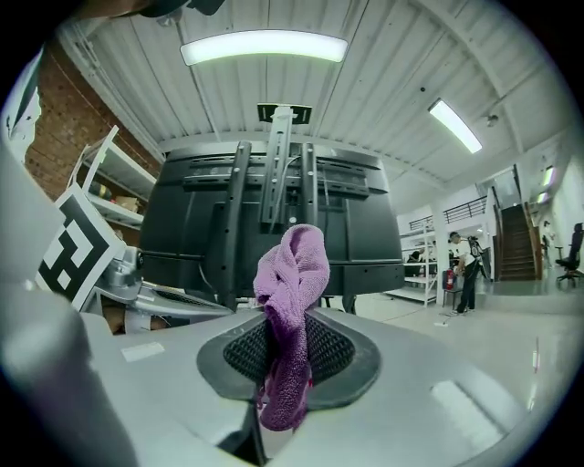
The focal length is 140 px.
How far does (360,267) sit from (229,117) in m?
2.19

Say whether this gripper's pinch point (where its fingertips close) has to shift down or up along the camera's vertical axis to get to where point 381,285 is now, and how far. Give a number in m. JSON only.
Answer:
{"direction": "down", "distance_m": 0.127}

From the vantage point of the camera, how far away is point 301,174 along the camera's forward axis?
1.282 ft

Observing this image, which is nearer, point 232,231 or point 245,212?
point 232,231

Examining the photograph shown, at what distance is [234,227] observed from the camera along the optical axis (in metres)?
0.34

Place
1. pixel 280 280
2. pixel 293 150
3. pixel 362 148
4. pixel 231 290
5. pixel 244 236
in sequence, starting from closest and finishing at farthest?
pixel 280 280
pixel 231 290
pixel 244 236
pixel 293 150
pixel 362 148

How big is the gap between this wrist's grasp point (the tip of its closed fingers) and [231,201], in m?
0.32

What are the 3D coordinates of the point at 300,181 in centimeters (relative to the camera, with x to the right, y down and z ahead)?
(2.7, -15.8, 39.6)

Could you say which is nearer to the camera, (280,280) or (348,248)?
(280,280)

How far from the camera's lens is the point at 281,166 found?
0.42 m

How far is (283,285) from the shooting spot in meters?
0.10

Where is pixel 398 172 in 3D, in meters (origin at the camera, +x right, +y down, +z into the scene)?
(1.987, -1.158, 2.066)

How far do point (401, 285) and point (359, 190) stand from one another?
0.40 m

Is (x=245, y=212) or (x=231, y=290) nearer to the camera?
(x=231, y=290)

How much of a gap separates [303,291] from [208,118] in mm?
2331

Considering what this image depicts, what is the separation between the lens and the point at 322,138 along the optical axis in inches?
69.98

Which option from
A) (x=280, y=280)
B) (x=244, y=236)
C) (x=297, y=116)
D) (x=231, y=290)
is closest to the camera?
(x=280, y=280)

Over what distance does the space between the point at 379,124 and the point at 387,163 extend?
73.3 cm

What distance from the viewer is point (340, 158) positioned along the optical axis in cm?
57.3

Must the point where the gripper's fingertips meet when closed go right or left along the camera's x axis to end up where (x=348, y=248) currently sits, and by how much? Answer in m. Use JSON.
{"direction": "right", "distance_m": 0.208}

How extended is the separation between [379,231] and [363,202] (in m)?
0.13

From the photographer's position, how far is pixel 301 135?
1.75m

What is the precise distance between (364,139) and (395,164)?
796 mm

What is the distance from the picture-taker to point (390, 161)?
1.92 metres

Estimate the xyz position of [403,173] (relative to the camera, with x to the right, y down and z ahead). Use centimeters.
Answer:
(211.1, -115.2, 204.9)

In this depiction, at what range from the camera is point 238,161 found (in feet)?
1.20

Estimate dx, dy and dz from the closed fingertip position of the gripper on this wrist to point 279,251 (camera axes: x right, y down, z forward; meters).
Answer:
(-0.004, -0.039, 0.012)
